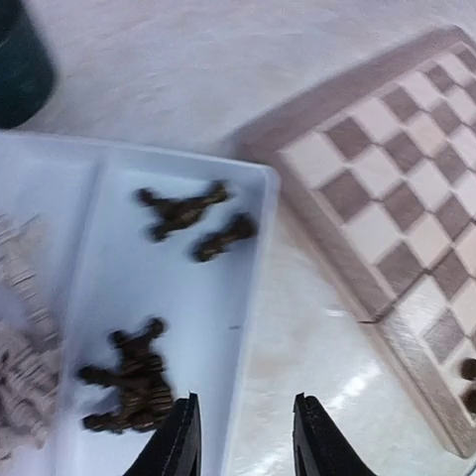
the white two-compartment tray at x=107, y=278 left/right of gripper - Left
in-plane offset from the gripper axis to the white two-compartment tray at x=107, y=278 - 0.09 metres left, 0.03 metres down
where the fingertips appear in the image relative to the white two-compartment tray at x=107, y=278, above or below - Below
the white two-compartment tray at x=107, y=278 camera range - 0.22 metres
